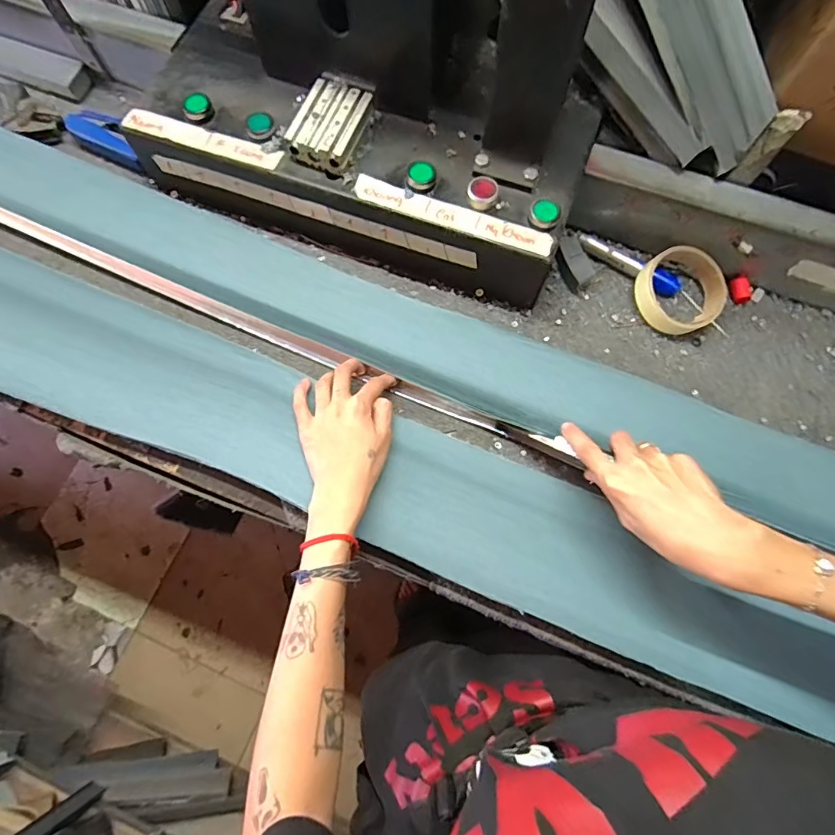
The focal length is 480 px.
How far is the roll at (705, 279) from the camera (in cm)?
48.4
